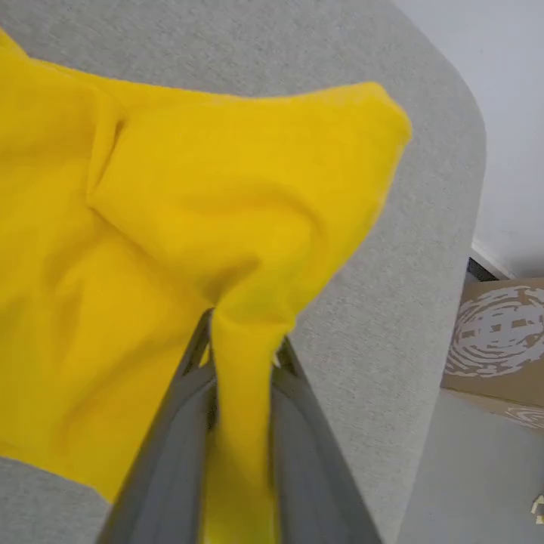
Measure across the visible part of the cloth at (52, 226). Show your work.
True size ≈ 14.5 cm
Opposite edges: (7, 455), (83, 73)
Size in pixels = √((83 − 7)² + (455 − 73)²) = 389 px
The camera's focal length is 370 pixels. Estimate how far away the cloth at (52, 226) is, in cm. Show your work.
Distance from the camera = focal length × true size ÷ size in pixels = 370 × 14.5 ÷ 389 = 13.8 cm
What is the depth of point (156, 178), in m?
0.12
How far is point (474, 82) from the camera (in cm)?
44.7
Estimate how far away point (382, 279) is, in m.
0.24
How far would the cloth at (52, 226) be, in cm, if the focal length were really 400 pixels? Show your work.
Distance from the camera = focal length × true size ÷ size in pixels = 400 × 14.5 ÷ 389 = 14.9 cm
